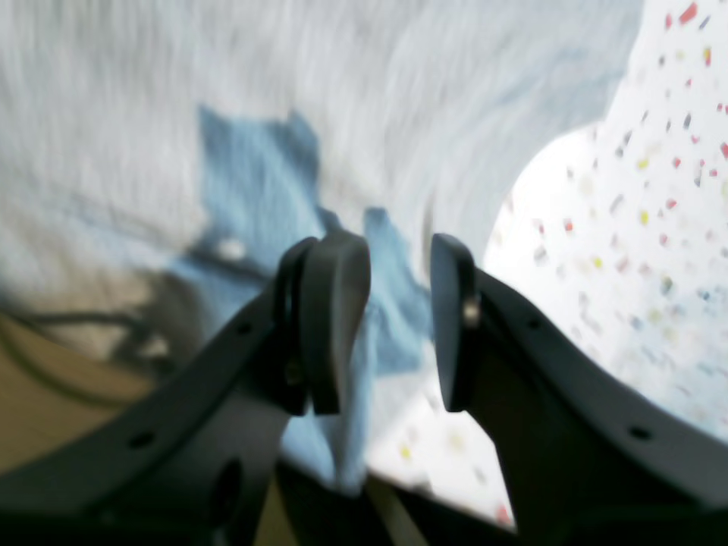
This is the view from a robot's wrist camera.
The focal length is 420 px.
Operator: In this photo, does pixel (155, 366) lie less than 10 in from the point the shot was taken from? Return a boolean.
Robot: true
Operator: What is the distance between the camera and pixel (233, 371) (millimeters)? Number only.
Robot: 70
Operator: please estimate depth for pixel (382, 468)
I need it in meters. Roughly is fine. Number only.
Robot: 0.22
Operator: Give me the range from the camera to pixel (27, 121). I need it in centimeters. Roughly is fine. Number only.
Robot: 13
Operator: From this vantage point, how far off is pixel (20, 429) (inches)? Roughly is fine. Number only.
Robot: 32
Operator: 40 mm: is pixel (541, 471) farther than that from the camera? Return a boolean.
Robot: true
